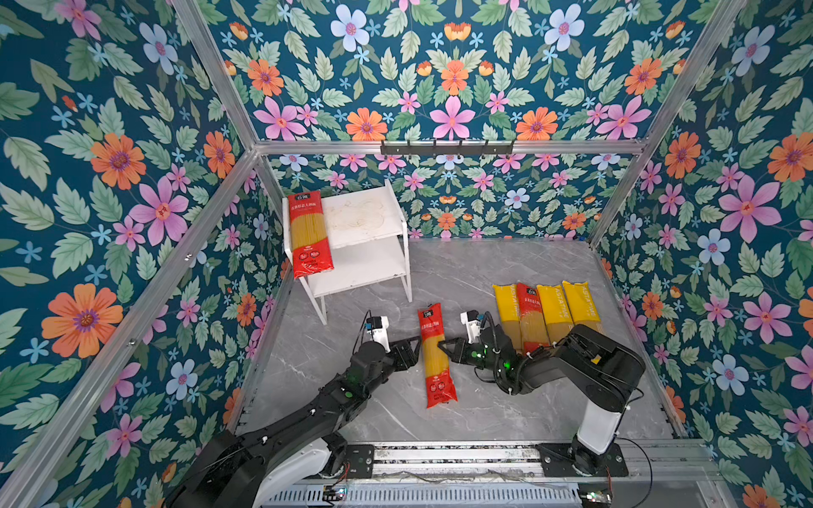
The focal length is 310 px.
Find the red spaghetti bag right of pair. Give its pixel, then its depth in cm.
(311, 248), 72.1 cm
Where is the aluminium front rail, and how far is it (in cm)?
(523, 461), 76.6 cm
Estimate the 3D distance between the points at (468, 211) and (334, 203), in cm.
50.8
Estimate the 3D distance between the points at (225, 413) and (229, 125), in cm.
80.4
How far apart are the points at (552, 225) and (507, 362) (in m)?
0.689
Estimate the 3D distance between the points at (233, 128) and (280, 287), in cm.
54.2
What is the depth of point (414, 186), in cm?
108.5
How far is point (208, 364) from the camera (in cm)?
80.4
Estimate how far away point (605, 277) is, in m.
1.179
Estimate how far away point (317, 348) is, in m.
0.957
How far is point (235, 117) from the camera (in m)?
0.869
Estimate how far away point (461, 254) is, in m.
1.203
